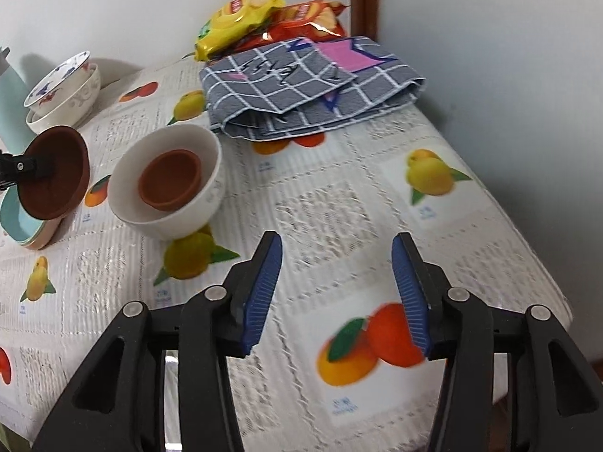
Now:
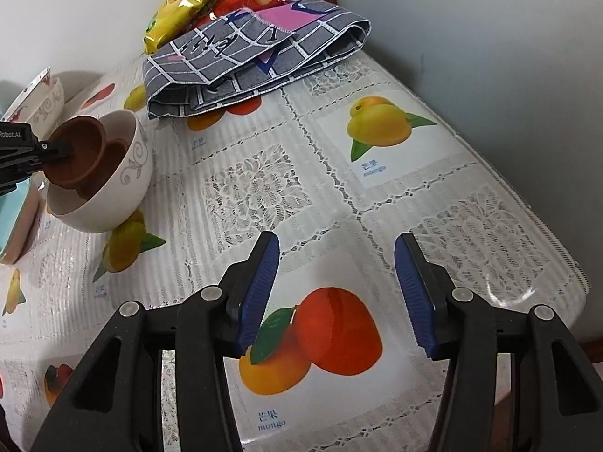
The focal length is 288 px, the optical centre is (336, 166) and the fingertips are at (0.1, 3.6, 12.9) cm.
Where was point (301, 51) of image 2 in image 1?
[364, 95]
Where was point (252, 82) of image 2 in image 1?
[318, 118]
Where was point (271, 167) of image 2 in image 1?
[340, 201]
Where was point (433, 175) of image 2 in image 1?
[469, 223]
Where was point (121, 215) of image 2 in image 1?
[194, 227]
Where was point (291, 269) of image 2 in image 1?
[362, 288]
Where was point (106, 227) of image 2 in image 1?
[174, 236]
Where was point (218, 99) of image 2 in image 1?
[286, 128]
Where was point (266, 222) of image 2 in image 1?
[340, 249]
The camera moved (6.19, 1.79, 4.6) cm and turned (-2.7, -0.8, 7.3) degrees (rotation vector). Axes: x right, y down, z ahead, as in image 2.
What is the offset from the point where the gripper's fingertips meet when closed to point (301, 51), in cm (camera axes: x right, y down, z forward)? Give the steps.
In image 1: (364, 95)
Lens distortion: small
Without the rotation = (364, 95) rotated by (2.7, 0.8, -7.3) degrees = (358, 77)
Disparity in x = 358 - 301 = 57 px
Pixels from centre = 358 - 336 = 22 px
Depth = (focal length * move right - pixels from centre * move ahead) / disparity = (288 * 6.19 - 22 * 4.6) / 57 = (1782.72 - 101.2) / 57 = 1681.52 / 57 = 29.5 cm
Right of the camera ≈ -3.8 cm
Down from the camera ≈ -12.6 cm
Offset = (right, down, depth) - fingertips = (-3.8, -12.6, 29.5) - (0.1, 3.6, 12.9) = (-3.9, -16.2, 16.6) cm
Would closing now pinch that exact spot? no
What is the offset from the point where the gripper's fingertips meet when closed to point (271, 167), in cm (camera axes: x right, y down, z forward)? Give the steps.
In image 1: (340, 201)
Lens distortion: small
Without the rotation = (340, 201) rotated by (2.7, 0.8, -7.3) degrees = (348, 186)
Disparity in x = 348 - 271 = 77 px
Pixels from centre = 348 - 336 = 12 px
Depth = (focal length * move right - pixels from centre * move ahead) / disparity = (288 * 6.19 - 12 * 4.6) / 77 = (1782.72 - 55.2) / 77 = 1727.52 / 77 = 22.4 cm
Right of the camera ≈ -5.2 cm
Down from the camera ≈ 0.1 cm
Offset = (right, down, depth) - fingertips = (-5.2, 0.1, 22.4) - (0.1, 3.6, 12.9) = (-5.3, -3.5, 9.5) cm
Would closing now pinch that exact spot? no
